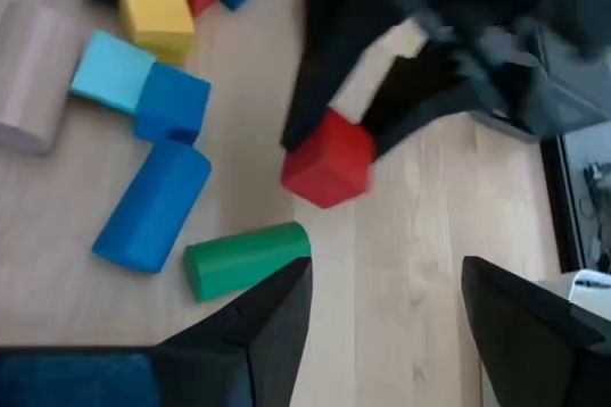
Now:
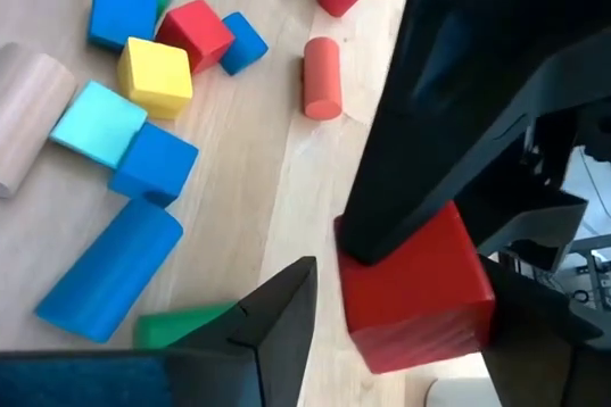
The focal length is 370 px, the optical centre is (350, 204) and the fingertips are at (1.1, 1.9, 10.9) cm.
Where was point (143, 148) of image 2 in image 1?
[156, 87]
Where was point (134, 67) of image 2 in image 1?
[132, 8]
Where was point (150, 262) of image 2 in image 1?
[187, 196]
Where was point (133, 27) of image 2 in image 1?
out of view
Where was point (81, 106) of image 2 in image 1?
[91, 56]
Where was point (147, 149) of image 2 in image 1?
[160, 88]
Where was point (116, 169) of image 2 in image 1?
[136, 114]
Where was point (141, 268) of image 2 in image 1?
[178, 201]
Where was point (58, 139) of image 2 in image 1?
[76, 90]
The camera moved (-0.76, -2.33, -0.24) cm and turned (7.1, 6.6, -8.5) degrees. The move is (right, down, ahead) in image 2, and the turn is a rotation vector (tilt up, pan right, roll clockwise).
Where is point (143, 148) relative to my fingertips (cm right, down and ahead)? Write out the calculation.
Match in image 1: (156, 87)
Lens distortion: small
Corrected for the turn = (156, 87) rotated by (-7.1, -6.6, 8.5) degrees = (124, 99)
Parallax in y = 99 - 148 = -49 px
Pixels from centre = 99 - 204 = -105 px
Depth = (focal length × move down - pixels from centre × move ahead) / parallax = (370 × (-2.33) - (-105) × (-0.24)) / (-49) = (-862.1 - 25.2) / (-49) = -887.3 / (-49) = 18.1 cm
Right of the camera = (x - centre x) × depth / focal length = (143 - 350) × 18.1 / 370 = -10.1 cm
Down from the camera = (y - centre y) × depth / focal length = (148 - 204) × 18.1 / 370 = -2.7 cm
From the fingertips = (right, down, depth) - fingertips = (-10.1, -2.7, 18.1) - (1.1, 1.9, 10.9) = (-11.2, -4.6, 7.2) cm
Between the fingers? no
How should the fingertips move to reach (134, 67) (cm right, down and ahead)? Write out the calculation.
Match in image 1: (132, 8)
Lens distortion: small
Corrected for the turn = (132, 8) rotated by (-7.1, -6.6, 8.5) degrees = (116, 19)
Parallax in y = 19 - 67 = -48 px
Pixels from centre = 19 - 204 = -185 px
Depth = (focal length × move down - pixels from centre × move ahead) / parallax = (370 × (-2.33) - (-185) × (-0.24)) / (-48) = (-862.1 - 44.4) / (-48) = -906.5 / (-48) = 18.9 cm
Right of the camera = (x - centre x) × depth / focal length = (134 - 350) × 18.9 / 370 = -11.0 cm
Down from the camera = (y - centre y) × depth / focal length = (67 - 204) × 18.9 / 370 = -7.0 cm
From the fingertips = (right, down, depth) - fingertips = (-11.0, -7.0, 18.9) - (1.1, 1.9, 10.9) = (-12.1, -8.9, 8.0) cm
Between the fingers? no
